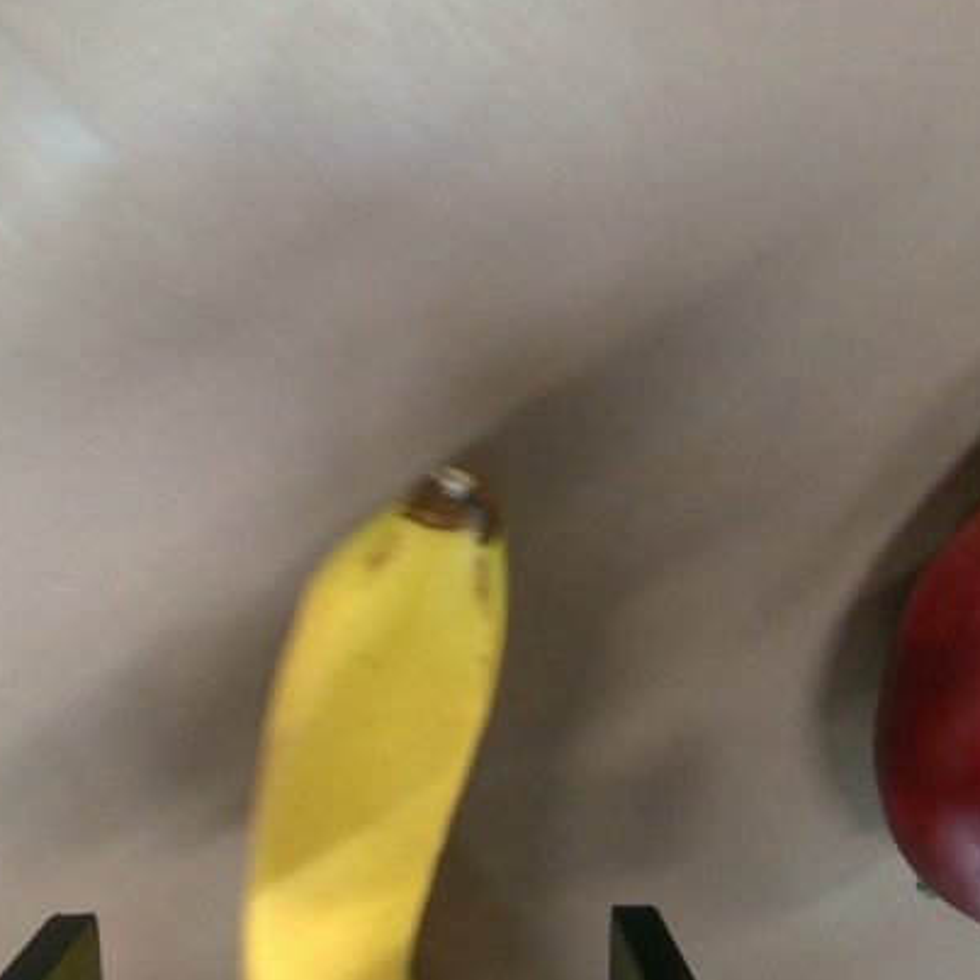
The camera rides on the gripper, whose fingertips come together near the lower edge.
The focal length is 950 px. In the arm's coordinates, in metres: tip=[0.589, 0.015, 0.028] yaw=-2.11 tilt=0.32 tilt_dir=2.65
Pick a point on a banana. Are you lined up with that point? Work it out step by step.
Banana: pixel (387, 679)
Spot straight below the gripper: (359, 930)
Error right in the picture ≈ 0.007 m
Error up in the picture ≈ 0.049 m
Picture right, in the arm's axes = (cos(yaw), sin(yaw)) = (cos(-2.11), sin(-2.11)) = (-0.513, -0.858)
Picture up, in the arm's axes = (-sin(yaw), cos(yaw)) = (0.858, -0.513)
Move = error right · picture right + error up · picture up = 0.007 · (-0.513, -0.858) + 0.049 · (0.858, -0.513) = (0.038, -0.031) m
Target = tip + move = (0.589, 0.015) + (0.038, -0.031) = (0.627, -0.016) m
Distance to move = √(0.038² + (-0.031)²) = 0.049 m
Lined up (within 0.02 m)? 0.049 ≥ 0.02, so no
